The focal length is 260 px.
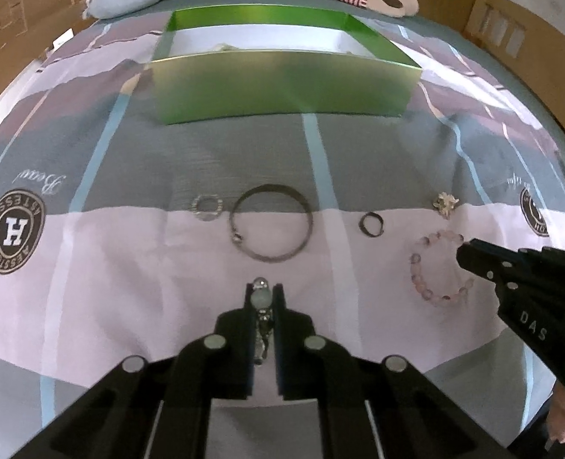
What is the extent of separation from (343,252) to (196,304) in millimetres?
104

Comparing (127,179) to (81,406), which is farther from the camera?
(127,179)

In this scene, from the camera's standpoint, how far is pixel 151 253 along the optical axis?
0.525 ft

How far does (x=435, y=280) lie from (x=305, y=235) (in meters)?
0.109

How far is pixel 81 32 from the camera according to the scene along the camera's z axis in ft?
1.274

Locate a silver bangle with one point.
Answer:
(271,223)

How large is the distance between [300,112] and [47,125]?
0.315 metres

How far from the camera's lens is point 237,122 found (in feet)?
0.765

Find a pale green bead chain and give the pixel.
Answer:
(262, 294)

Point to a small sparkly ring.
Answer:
[207,206]

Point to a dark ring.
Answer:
(372, 224)

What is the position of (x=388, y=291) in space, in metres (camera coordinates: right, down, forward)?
(0.074, 0.043, 0.169)

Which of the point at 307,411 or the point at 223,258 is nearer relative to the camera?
the point at 307,411

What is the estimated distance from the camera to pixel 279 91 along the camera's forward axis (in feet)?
0.726

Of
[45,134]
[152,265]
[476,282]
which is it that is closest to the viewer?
[152,265]

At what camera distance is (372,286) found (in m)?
0.170

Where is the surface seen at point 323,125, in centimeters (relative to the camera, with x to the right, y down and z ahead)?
(4.2, -10.2, 24.5)

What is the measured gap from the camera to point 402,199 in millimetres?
212

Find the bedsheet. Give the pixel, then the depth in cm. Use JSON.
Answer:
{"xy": [112, 286], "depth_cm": 14.3}

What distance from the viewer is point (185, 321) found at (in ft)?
0.468

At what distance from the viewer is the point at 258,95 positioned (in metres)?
0.219

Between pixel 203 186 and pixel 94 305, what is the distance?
0.390 feet

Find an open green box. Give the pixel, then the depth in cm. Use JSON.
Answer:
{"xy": [284, 89], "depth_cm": 22.0}
